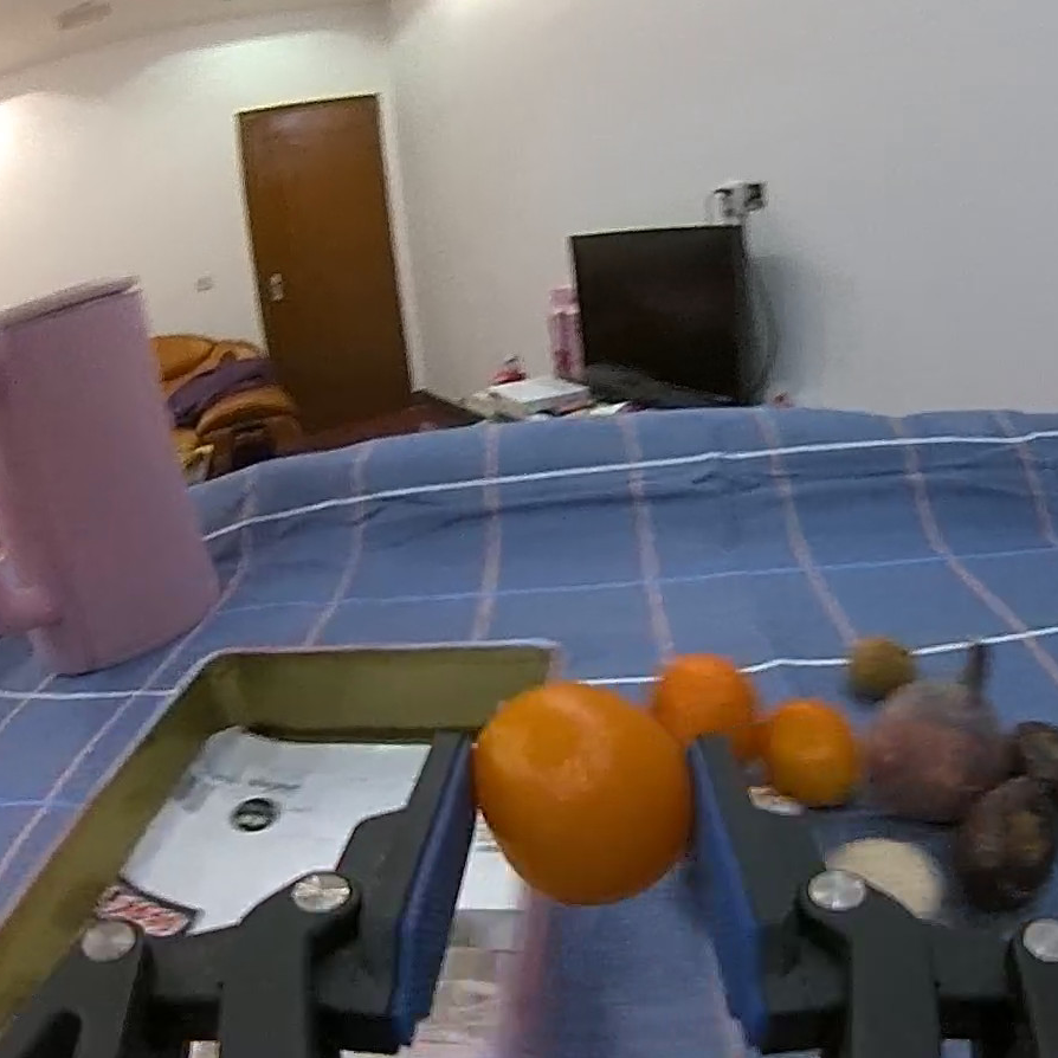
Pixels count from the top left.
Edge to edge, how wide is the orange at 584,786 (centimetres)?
3.3 centimetres
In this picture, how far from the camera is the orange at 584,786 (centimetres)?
10.5 centimetres
